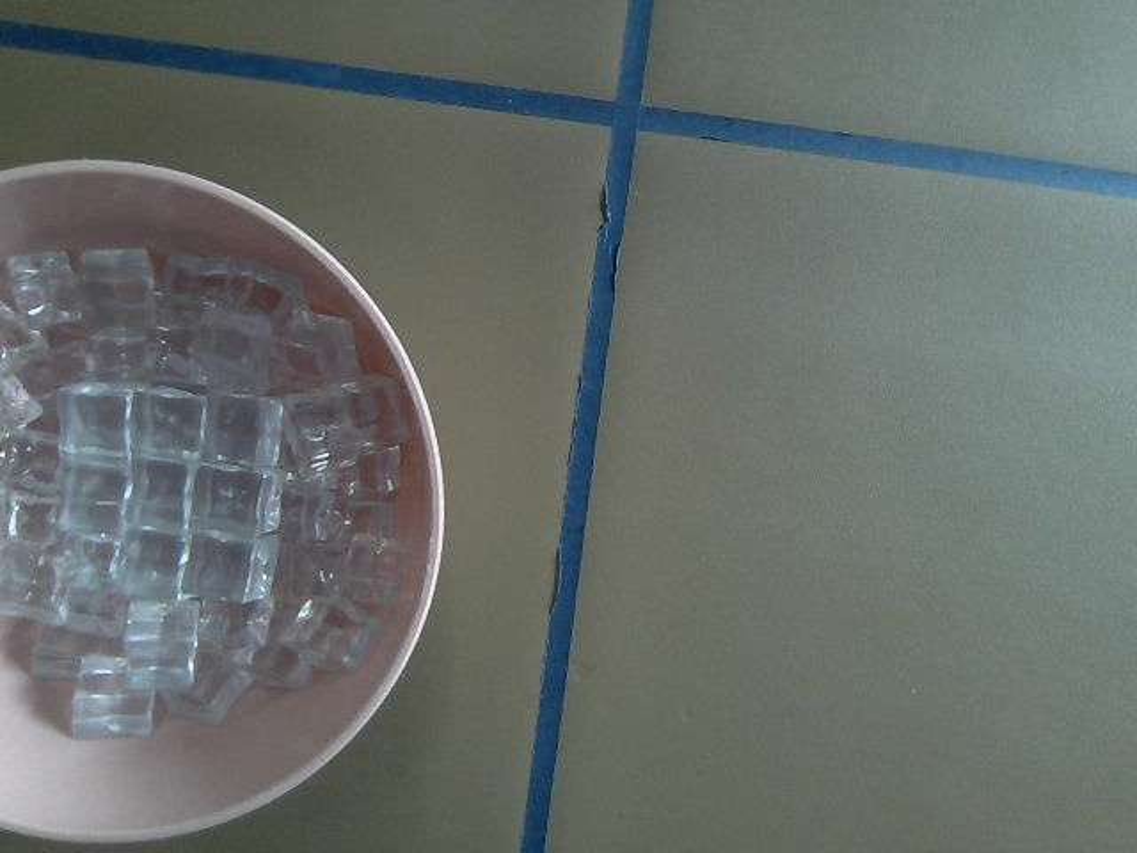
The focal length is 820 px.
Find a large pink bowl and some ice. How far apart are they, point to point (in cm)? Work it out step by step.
Large pink bowl: pixel (190, 777), depth: about 27.0 cm
Ice: pixel (109, 706), depth: about 28.4 cm
Difference in the image plane: about 4.0 cm
Depth difference = 28.4 - 27.0 = 1.4 cm
Straight-line distance = sqrt(difference in the image plane^2 + depth difference^2) = sqrt(4.0^2 + 1.4^2) = 4.2 cm
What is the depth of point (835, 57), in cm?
33.4
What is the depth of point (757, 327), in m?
0.338
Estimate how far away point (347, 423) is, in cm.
28.2
